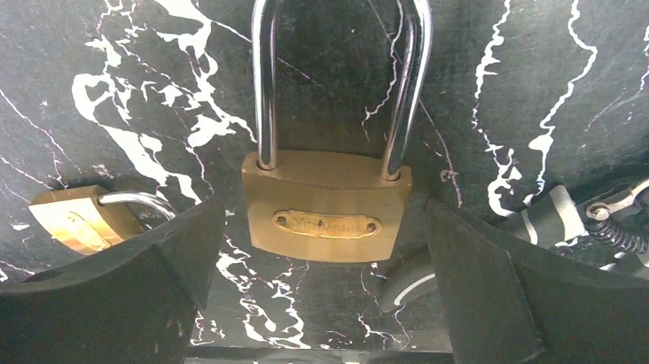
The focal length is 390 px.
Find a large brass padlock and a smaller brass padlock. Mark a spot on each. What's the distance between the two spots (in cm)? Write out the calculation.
Large brass padlock: pixel (324, 202), depth ≈ 13.1 cm
Smaller brass padlock: pixel (82, 214), depth ≈ 15.5 cm
Difference across the image ≈ 9.9 cm
Depth difference = 15.5 - 13.1 = 2.4 cm
Total distance = √(difference across the image² + depth difference²) = √(9.9² + 2.4²) = 10.2 cm
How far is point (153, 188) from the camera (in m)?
0.16
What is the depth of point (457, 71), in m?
0.11
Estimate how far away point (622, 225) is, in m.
0.14
